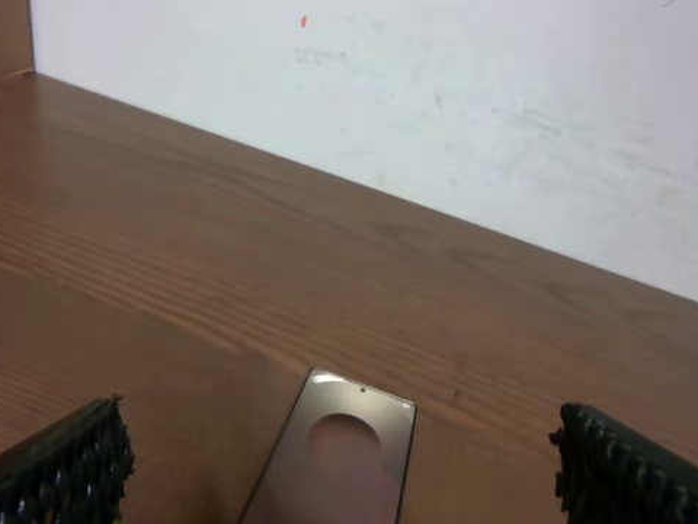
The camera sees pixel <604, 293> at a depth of 53.4 cm.
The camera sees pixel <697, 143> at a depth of 51.6 cm.
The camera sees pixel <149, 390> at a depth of 27.4 cm.
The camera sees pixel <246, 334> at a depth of 33.3 cm.
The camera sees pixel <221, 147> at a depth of 58.2 cm.
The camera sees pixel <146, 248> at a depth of 38.0 cm.
